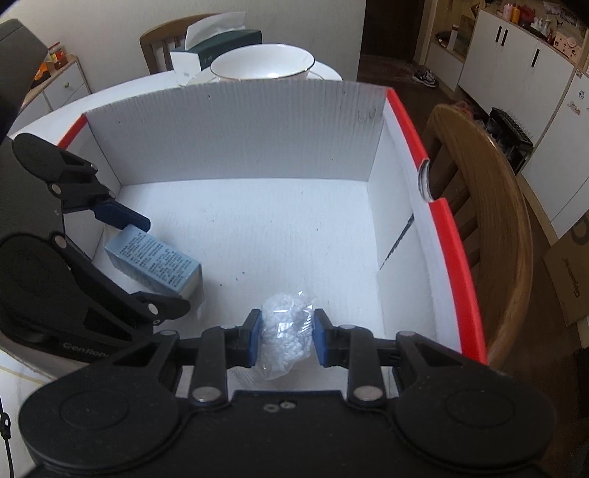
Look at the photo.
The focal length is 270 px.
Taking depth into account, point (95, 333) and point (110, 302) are one inch apart.
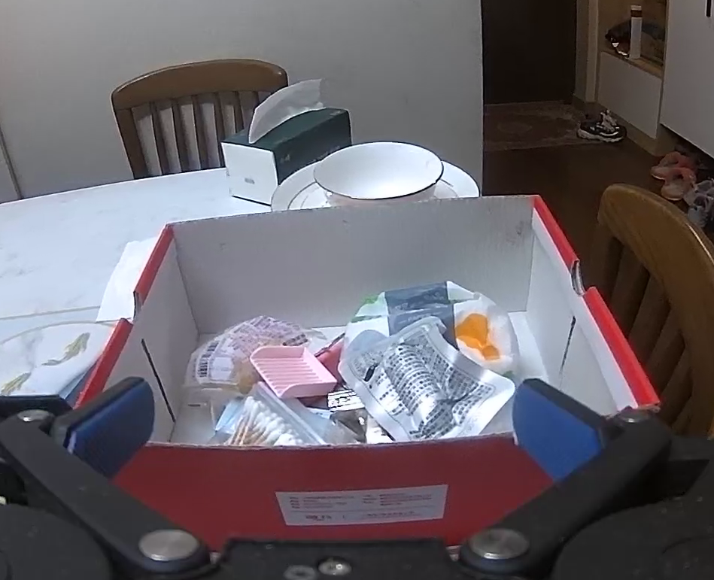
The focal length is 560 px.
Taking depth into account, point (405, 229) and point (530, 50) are one hundred fourteen inches apart.
